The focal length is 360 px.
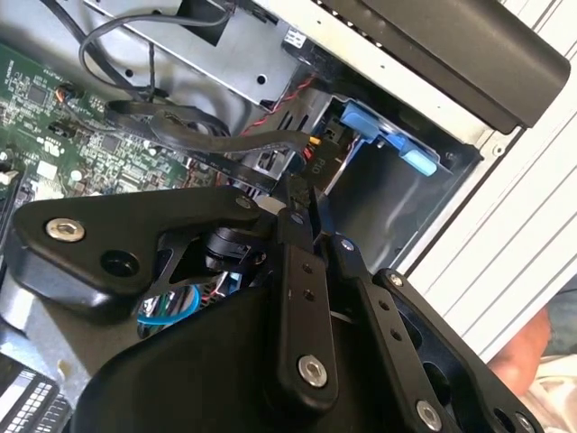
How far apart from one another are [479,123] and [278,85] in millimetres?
104

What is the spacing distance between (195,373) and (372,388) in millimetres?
37

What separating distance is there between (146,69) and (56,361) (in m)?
0.257

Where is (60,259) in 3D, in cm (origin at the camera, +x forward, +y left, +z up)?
(6.3, 4.1, -0.8)

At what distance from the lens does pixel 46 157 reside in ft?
0.917

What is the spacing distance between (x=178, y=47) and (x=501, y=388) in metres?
0.197

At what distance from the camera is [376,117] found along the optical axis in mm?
153

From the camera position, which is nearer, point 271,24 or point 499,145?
point 499,145

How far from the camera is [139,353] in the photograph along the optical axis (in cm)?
6.0

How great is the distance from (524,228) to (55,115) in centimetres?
43.8

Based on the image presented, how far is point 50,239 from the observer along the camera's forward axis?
0.065m

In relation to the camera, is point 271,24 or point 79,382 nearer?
point 79,382

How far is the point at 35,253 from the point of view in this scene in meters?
0.062

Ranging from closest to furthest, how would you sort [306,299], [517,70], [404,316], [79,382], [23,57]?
[79,382]
[306,299]
[404,316]
[517,70]
[23,57]

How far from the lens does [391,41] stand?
127 mm

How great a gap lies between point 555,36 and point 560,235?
196 mm

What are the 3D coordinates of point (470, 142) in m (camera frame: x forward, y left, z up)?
(0.144, -0.074, 0.030)

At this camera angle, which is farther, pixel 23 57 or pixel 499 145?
pixel 23 57

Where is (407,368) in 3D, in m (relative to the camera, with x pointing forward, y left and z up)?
(0.074, -0.025, -0.032)

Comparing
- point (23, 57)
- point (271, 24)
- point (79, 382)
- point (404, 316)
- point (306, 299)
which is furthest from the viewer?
point (23, 57)

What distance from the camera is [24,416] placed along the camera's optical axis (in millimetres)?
349

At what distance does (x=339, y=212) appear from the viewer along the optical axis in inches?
10.31

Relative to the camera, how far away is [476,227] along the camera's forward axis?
35.7 cm
